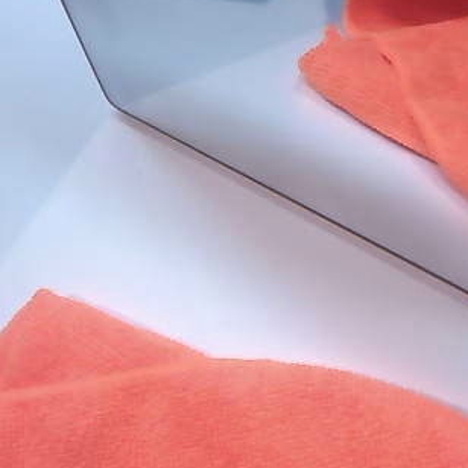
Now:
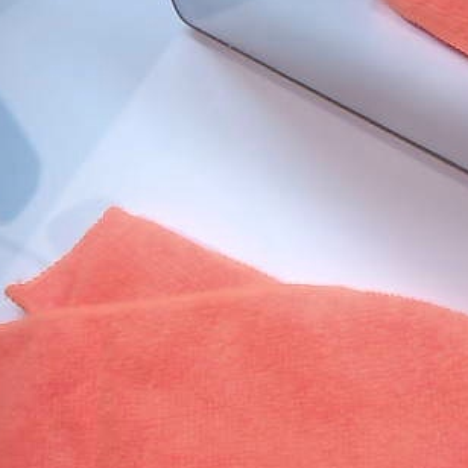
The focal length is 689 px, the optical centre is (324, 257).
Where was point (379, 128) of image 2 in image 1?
[300, 206]
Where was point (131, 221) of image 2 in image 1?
[59, 302]
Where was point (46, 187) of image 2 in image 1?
out of view
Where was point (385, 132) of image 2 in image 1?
[305, 210]
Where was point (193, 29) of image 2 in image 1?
[123, 114]
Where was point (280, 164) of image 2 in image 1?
[207, 242]
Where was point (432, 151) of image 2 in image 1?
[349, 227]
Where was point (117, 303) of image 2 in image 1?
[47, 385]
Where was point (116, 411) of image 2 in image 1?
out of view
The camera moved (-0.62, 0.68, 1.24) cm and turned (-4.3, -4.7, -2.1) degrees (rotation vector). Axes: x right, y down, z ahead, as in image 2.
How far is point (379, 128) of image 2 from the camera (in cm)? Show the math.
Match in image 1: (300, 206)
Lens distortion: small
Corrected for the turn = (300, 206) rotated by (4.3, 4.7, 2.1) degrees = (359, 154)
Disparity in y = 154 - 128 = 26 px
Pixels from centre = 154 - 257 = -103 px
Depth = (focal length * move down - pixels from centre * move ahead) / disparity = (689 * 0.68 - (-103) * 1.24) / 26 = (468.52 - (-127.72)) / 26 = 596.24 / 26 = 22.9 cm
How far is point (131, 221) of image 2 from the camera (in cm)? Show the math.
Match in image 1: (59, 302)
Lens distortion: small
Corrected for the turn = (59, 302) rotated by (4.3, 4.7, 2.1) degrees = (122, 241)
Disparity in y = 241 - 221 = 20 px
Pixels from centre = 241 - 257 = -16 px
Depth = (focal length * move down - pixels from centre * move ahead) / disparity = (689 * 0.68 - (-16) * 1.24) / 20 = (468.52 - (-19.84)) / 20 = 488.36 / 20 = 24.4 cm
